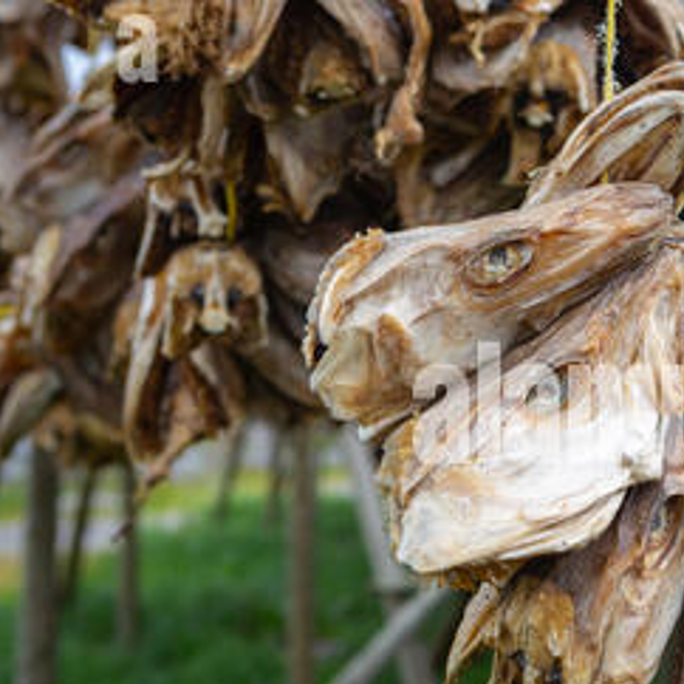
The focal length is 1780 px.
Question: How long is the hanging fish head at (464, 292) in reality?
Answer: 9.9in.

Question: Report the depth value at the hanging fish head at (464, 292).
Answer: 44.4in.

